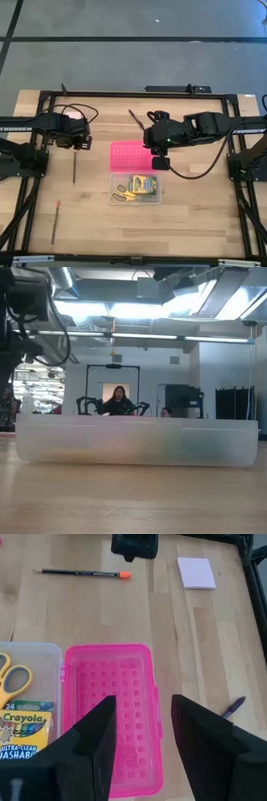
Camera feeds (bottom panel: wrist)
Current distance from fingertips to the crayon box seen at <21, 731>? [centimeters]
25.7 cm
